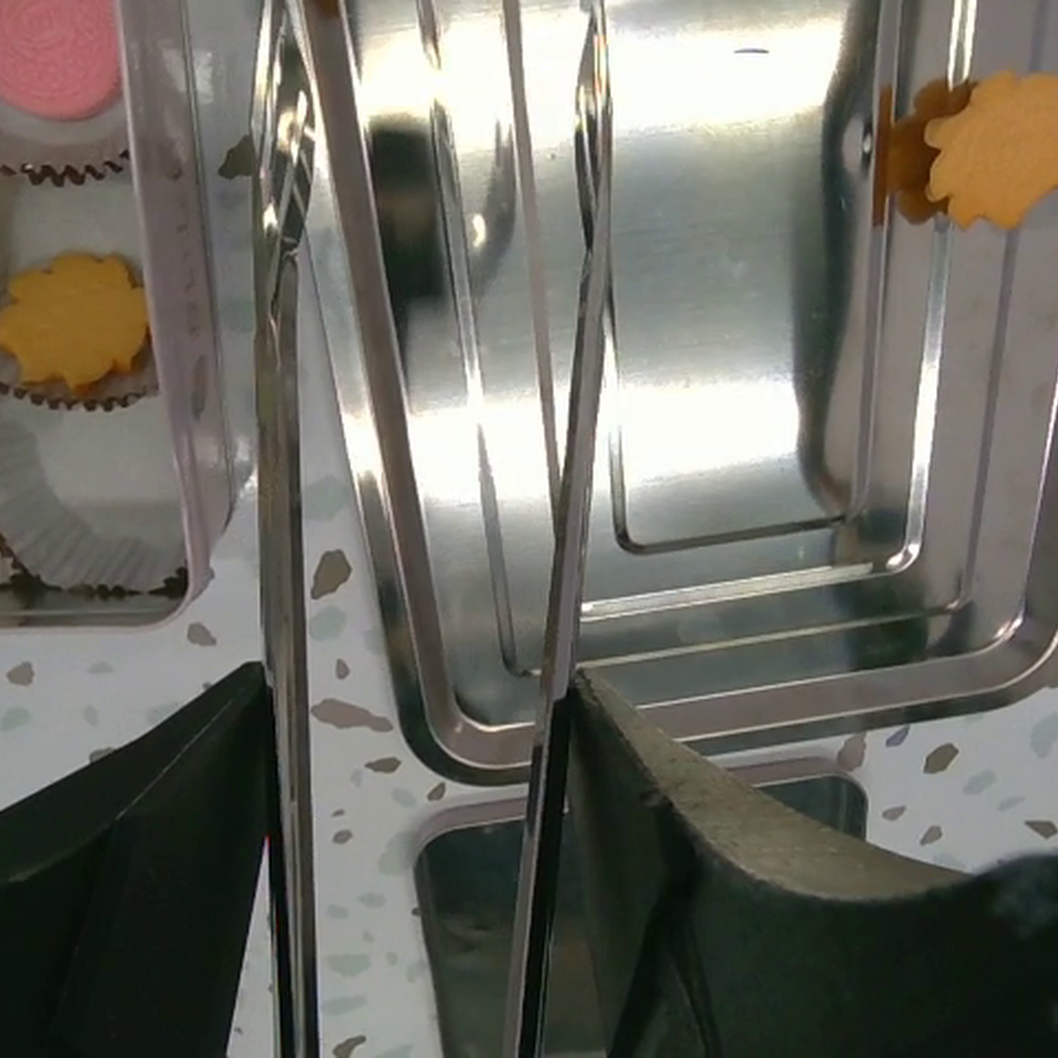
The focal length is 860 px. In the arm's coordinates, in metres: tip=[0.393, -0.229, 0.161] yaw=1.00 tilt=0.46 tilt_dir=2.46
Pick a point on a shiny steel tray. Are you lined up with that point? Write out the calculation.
Shiny steel tray: pixel (865, 419)
Where the gripper would land: (410, 445)
Offset right in the image: about 0.154 m
Offset up in the image: about 0.007 m
Image right, in the arm's axes = (cos(yaw), sin(yaw)) = (cos(1.00), sin(1.00)) = (0.540, 0.841)
Image up, in the arm's axes = (-sin(yaw), cos(yaw)) = (-0.841, 0.540)
Move = offset right * image right + offset up * image up = 0.154 * (0.540, 0.841) + 0.007 * (-0.841, 0.540) = (0.077, 0.133) m
New position = tip + move = (0.393, -0.229) + (0.077, 0.133) = (0.470, -0.096) m
Length of the move = sqrt(0.077^2 + 0.133^2) = 0.154 m
Lined up (within 0.02 m)? 0.154 >= 0.02, so no
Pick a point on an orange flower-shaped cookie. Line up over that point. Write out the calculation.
Orange flower-shaped cookie: pixel (1008, 155)
Where the gripper would land: (410, 445)
Offset right in the image: about 0.171 m
Offset up in the image: about 0.089 m
Image right, in the arm's axes = (cos(yaw), sin(yaw)) = (cos(1.00), sin(1.00)) = (0.540, 0.841)
Image up, in the arm's axes = (-sin(yaw), cos(yaw)) = (-0.841, 0.540)
Move = offset right * image right + offset up * image up = 0.171 * (0.540, 0.841) + 0.089 * (-0.841, 0.540) = (0.017, 0.192) m
New position = tip + move = (0.393, -0.229) + (0.017, 0.192) = (0.410, -0.037) m
Length of the move = sqrt(0.017^2 + 0.192^2) = 0.193 m
Lined up before moving (within 0.02 m)? 0.193 >= 0.02, so no
